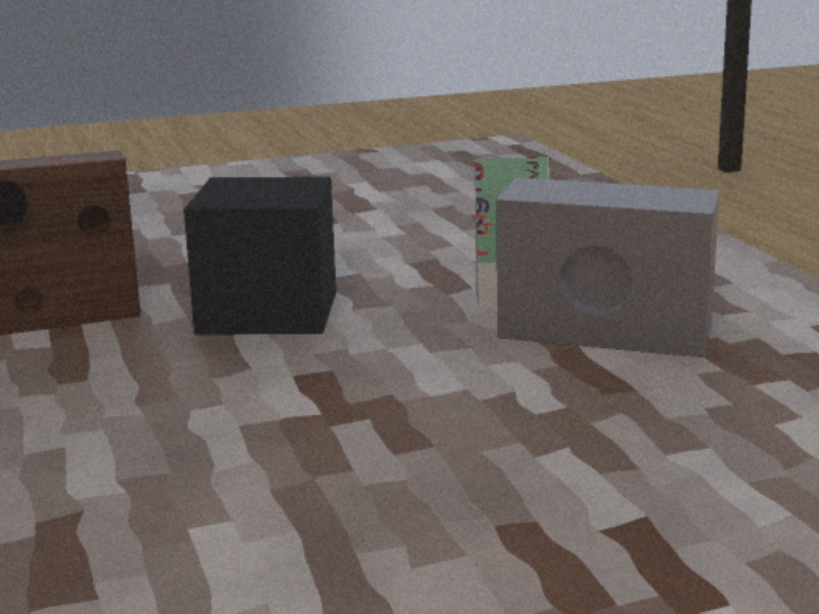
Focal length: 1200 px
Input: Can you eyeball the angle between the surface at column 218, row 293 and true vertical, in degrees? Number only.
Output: 0
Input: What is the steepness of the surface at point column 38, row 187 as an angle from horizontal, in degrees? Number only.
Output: 90
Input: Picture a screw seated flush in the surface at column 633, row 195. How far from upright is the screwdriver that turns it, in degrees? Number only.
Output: 0
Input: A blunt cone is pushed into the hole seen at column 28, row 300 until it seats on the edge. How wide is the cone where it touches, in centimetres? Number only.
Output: 1.5
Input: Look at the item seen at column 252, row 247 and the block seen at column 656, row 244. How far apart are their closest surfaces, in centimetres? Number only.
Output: 9.3
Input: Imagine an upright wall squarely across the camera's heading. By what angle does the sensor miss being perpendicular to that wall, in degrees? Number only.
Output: 69
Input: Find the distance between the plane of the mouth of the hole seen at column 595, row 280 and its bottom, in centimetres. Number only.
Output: 0.9
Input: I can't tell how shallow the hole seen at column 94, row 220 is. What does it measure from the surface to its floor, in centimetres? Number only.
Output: 1.3
